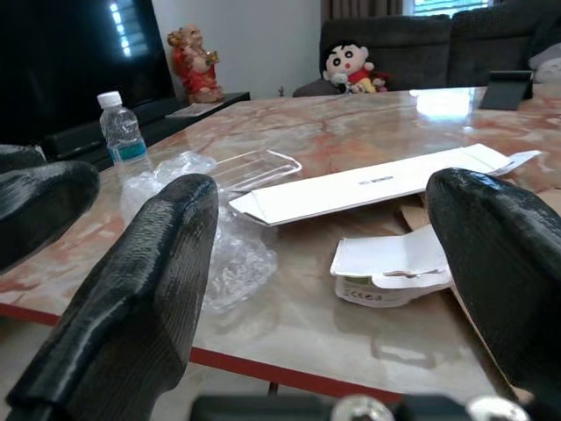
Compute the depth of the white card at pixel (389,268) in camera coordinates.
1) 406 millimeters 2) 154 millimeters 3) 250 millimeters
=> 3) 250 millimeters
Which object, the wrap at pixel (229,255) or pixel (344,139), has more distance to the camera?
1) pixel (344,139) 2) the wrap at pixel (229,255)
=> 1) pixel (344,139)
Pixel (381,248) — depth?
1) 300 millimeters 2) 182 millimeters
=> 1) 300 millimeters
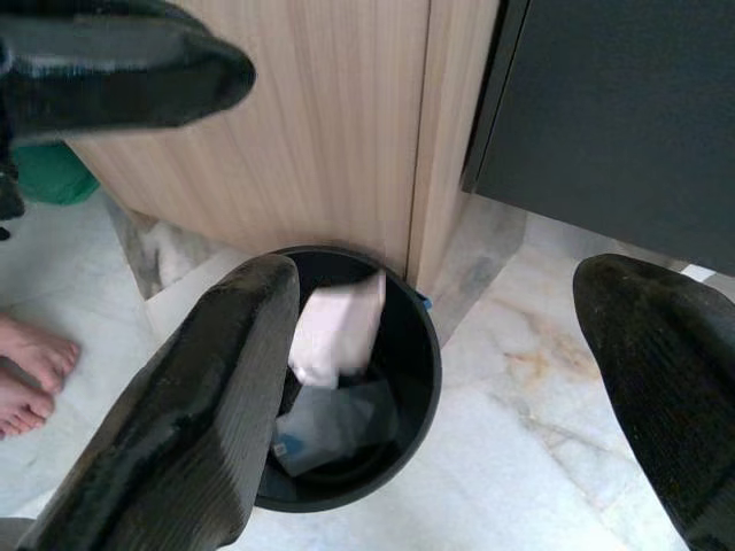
Compute the depth of pixel (218,207) in camera coordinates.
1) 2153 millimeters 2) 393 millimeters 3) 692 millimeters 4) 1221 millimeters
=> 3) 692 millimeters
Which object, pixel (566,256) or the black rubbish bin at pixel (345,379), has more distance to the camera?
1) the black rubbish bin at pixel (345,379) 2) pixel (566,256)
=> 2) pixel (566,256)
Pixel (461,271) — depth?
1) 1227 millimeters 2) 807 millimeters 3) 531 millimeters 4) 1864 millimeters
=> 2) 807 millimeters
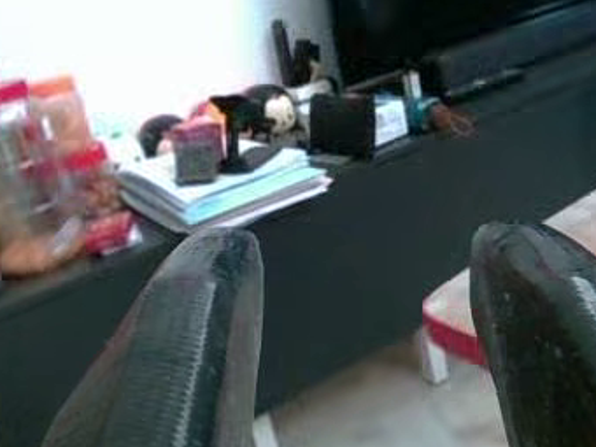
Compute the depth of pixel (9,211) in camera coordinates.
1) 974 millimeters 2) 457 millimeters 3) 2080 millimeters
=> 1) 974 millimeters
Which object, pixel (553,248) or pixel (2,354), has more distance to the camera?
1) pixel (2,354) 2) pixel (553,248)
=> 1) pixel (2,354)
Pixel (426,104) — depth?
1) 674 millimeters 2) 1172 millimeters 3) 387 millimeters
=> 2) 1172 millimeters
